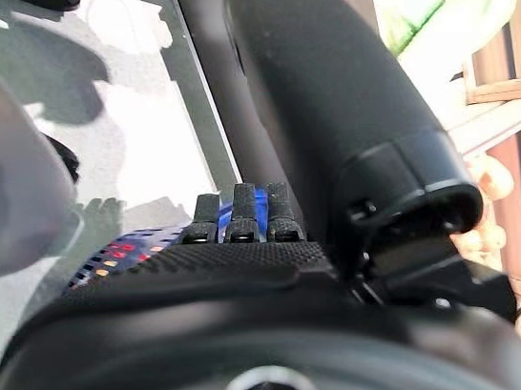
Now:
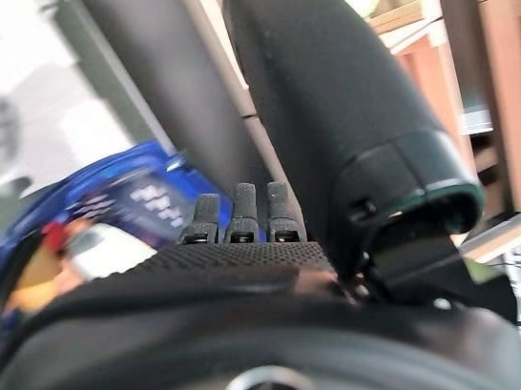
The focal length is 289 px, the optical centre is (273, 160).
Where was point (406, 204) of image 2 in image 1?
on the gripper
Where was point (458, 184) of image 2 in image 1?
on the gripper
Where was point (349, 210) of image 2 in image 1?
on the gripper
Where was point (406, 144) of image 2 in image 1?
on the gripper
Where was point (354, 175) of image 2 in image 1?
on the gripper
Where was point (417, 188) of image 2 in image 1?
on the gripper
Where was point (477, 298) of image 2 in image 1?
on the gripper
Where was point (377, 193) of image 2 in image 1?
on the gripper
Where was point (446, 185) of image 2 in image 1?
on the gripper
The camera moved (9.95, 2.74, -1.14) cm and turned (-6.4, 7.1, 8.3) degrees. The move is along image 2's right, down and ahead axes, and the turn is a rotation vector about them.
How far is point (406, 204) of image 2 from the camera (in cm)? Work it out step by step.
Same point in image 1: it moves with the camera, so can't triangulate
Depth ≈ 5.3 cm
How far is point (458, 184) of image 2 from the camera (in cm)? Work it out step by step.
Same point in image 1: it moves with the camera, so can't triangulate
Depth ≈ 5.4 cm
